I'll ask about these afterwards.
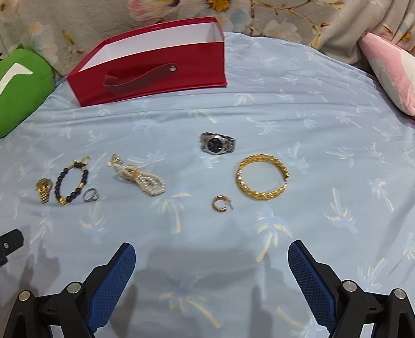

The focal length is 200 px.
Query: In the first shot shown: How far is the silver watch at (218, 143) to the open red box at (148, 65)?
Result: 0.215 metres
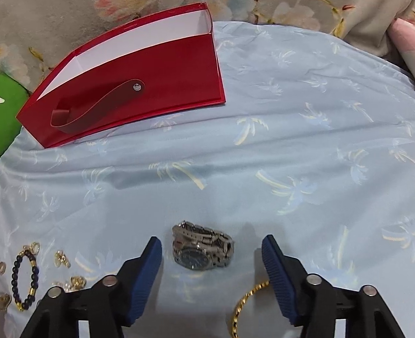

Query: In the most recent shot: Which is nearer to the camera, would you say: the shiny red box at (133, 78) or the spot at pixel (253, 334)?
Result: The spot at pixel (253, 334)
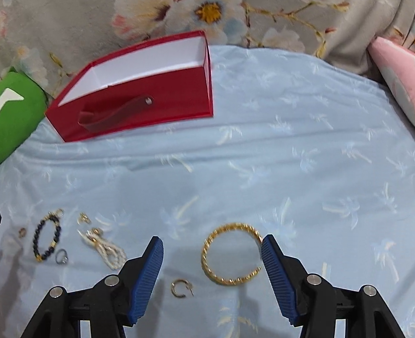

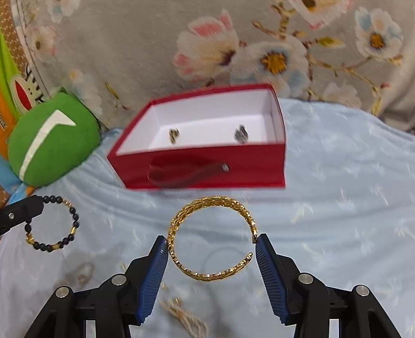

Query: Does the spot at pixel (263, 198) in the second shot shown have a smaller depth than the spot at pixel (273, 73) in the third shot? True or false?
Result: True
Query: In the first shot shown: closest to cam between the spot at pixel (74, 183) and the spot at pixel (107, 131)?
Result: The spot at pixel (74, 183)
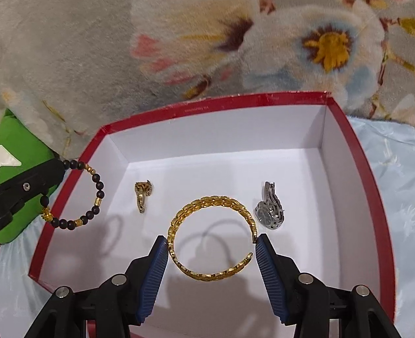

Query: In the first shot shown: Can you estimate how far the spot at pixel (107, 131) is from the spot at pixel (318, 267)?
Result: 0.329 metres
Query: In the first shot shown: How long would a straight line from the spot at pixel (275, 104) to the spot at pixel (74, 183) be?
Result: 0.333 metres
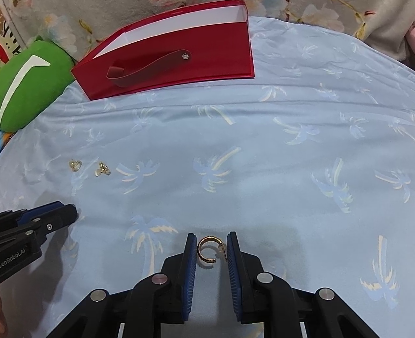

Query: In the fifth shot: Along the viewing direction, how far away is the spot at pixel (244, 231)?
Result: 0.207 metres
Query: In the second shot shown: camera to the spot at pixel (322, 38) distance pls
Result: 0.340 metres
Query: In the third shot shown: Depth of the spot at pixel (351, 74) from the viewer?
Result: 0.408 metres
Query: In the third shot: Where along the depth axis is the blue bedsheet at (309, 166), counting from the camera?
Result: 0.235 metres
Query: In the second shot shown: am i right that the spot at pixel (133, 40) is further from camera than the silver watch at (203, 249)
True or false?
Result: True
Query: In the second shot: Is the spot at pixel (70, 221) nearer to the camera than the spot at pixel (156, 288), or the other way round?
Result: The spot at pixel (156, 288)
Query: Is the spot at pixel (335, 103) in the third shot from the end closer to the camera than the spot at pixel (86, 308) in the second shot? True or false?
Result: False
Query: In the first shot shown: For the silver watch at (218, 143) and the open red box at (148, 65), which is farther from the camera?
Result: The open red box
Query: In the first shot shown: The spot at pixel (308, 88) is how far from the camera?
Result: 0.379 metres
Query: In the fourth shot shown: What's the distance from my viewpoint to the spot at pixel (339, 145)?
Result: 0.385 metres
